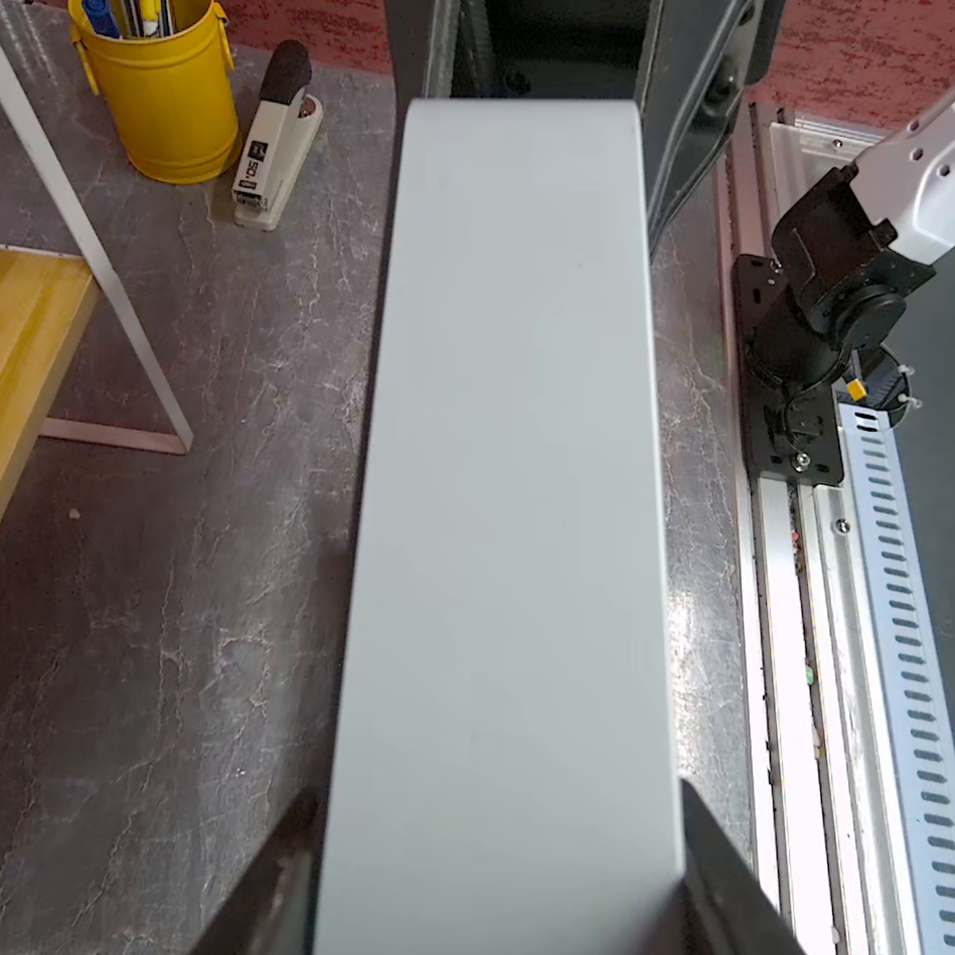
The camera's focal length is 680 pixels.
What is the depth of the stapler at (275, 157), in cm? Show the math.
True size ≈ 14.8 cm
Edges: (257, 226), (305, 49)
Apparent size = sqrt((305 - 257)^2 + (226 - 49)^2) = 183 px
Depth = focal length * true size / apparent size = 680 * 14.8 / 183 = 55.0 cm
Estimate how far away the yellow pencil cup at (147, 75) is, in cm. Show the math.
True size ≈ 10.2 cm
Edges: (91, 85), (233, 62)
Apparent size = sqrt((233 - 91)^2 + (85 - 62)^2) = 144 px
Depth = focal length * true size / apparent size = 680 * 10.2 / 144 = 48.2 cm
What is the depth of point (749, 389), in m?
0.52
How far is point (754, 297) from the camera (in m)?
0.57
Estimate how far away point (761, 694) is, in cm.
42.7
